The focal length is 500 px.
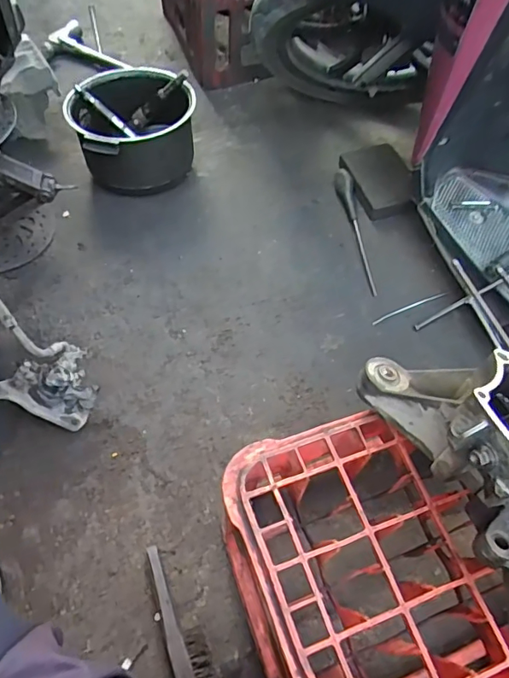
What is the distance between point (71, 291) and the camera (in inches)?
34.52

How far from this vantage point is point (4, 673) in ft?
1.06

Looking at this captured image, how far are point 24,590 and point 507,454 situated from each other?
60.3 centimetres

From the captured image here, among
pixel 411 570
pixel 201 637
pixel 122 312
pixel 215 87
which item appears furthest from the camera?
pixel 215 87

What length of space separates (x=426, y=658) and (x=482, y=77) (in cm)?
65.7

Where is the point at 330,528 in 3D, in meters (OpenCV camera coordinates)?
(0.102, 0.257, 0.682)

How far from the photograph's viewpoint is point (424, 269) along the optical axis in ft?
3.06

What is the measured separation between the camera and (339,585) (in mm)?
665

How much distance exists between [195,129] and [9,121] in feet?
1.47

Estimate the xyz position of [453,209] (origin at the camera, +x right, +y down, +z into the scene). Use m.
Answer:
(0.345, -0.225, 0.876)

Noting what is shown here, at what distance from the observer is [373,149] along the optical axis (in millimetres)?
1090

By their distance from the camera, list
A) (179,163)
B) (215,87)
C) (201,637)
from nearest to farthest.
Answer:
1. (201,637)
2. (179,163)
3. (215,87)

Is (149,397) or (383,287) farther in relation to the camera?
(383,287)

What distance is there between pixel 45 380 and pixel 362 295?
0.55 m

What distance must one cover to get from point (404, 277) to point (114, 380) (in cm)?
53.9

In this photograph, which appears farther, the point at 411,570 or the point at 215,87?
the point at 215,87

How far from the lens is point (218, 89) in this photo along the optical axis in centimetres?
125.1

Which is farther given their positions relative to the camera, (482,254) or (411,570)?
(482,254)

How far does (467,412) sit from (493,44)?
47.3 cm

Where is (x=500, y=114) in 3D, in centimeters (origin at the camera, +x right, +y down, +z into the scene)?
(36.3, -33.0, 74.3)

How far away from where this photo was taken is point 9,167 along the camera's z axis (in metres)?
0.83

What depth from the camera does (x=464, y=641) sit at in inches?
24.06

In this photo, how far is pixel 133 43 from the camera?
4.336ft
